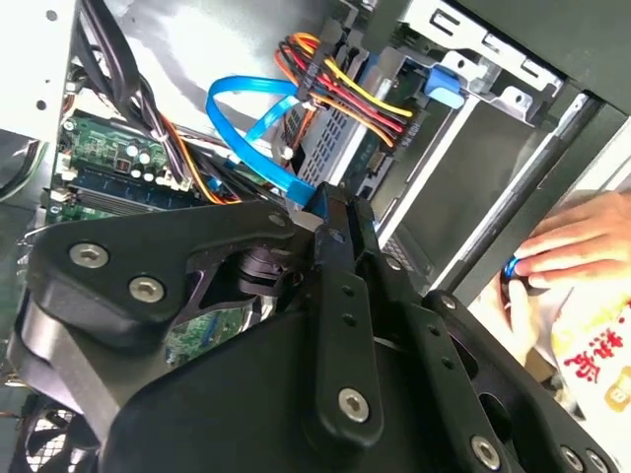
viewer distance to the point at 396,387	0.079 m
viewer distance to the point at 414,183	0.194 m
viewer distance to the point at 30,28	0.122 m
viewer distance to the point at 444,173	0.268 m
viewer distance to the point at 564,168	0.183 m
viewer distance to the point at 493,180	0.220 m
